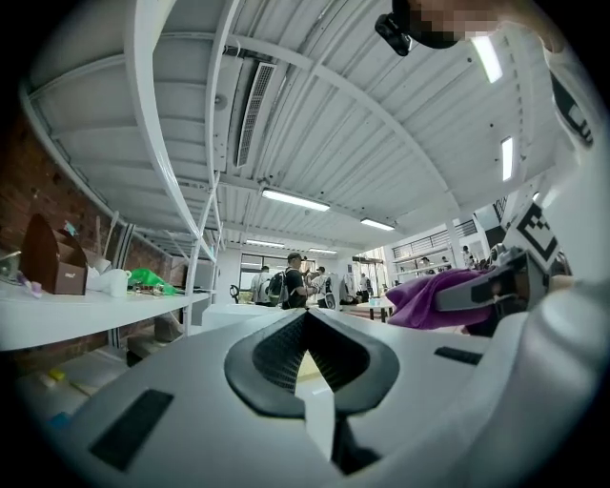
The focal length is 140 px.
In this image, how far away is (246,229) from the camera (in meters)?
3.993

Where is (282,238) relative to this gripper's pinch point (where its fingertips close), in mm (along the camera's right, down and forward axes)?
(-739, -108, 4506)

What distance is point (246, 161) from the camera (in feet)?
5.605

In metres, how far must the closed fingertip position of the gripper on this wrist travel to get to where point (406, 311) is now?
0.130

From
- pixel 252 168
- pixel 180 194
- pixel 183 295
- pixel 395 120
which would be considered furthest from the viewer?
pixel 252 168

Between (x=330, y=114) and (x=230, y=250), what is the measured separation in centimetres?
517.5

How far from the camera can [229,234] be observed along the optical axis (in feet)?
15.356

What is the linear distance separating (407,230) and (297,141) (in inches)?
169.89

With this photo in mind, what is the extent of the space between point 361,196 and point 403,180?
895mm

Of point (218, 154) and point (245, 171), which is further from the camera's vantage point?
point (245, 171)

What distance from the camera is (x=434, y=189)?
2375mm

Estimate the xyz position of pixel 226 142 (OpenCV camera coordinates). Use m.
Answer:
(-0.872, -1.087, 1.296)

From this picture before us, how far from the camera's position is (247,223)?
3.888m

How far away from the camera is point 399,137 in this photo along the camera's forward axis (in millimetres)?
1524

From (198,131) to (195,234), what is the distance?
0.611 metres

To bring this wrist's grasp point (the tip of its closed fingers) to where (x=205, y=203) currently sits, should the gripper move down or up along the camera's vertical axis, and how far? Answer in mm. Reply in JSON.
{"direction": "up", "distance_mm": 327}

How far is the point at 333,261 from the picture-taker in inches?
218.77

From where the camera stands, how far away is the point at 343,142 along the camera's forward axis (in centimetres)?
172.1

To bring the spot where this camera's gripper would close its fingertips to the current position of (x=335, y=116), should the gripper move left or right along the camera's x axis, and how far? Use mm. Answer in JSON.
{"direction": "right", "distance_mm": 349}

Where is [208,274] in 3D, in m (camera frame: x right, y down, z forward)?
(-1.756, 0.611, 2.289)

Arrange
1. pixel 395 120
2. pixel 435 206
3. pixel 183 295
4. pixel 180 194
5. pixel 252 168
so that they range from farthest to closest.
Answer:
1. pixel 435 206
2. pixel 252 168
3. pixel 395 120
4. pixel 183 295
5. pixel 180 194

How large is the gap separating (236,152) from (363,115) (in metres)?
1.606

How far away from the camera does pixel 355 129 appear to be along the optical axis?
1518mm

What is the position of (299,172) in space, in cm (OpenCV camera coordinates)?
(-9.0, -113.0, 227.5)

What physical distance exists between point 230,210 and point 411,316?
382.3 centimetres

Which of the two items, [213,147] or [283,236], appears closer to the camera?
[213,147]

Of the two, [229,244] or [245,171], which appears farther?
[229,244]
